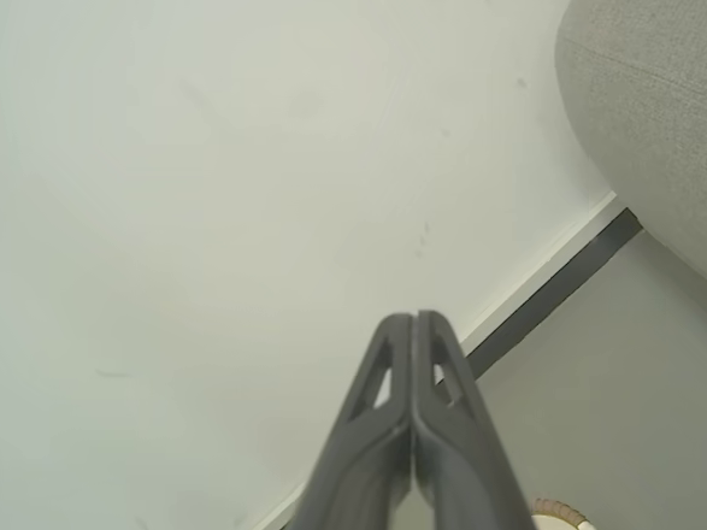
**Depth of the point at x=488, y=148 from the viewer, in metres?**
~0.664 m.

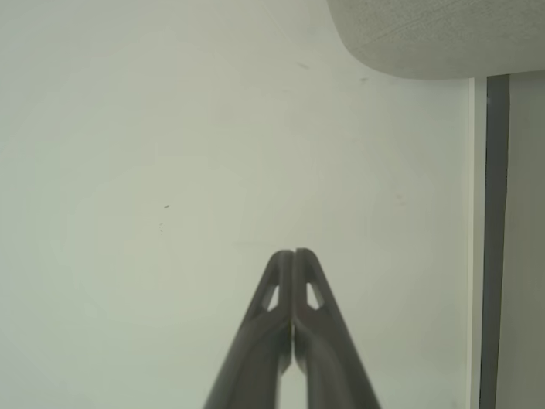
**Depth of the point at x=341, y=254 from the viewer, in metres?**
~0.688 m.

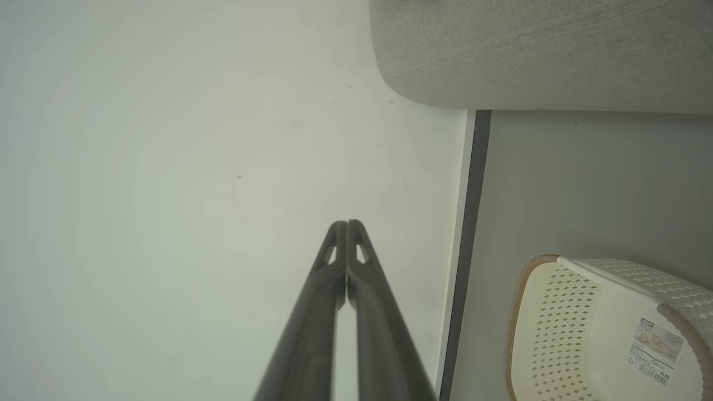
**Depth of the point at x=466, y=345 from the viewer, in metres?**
~0.815 m.

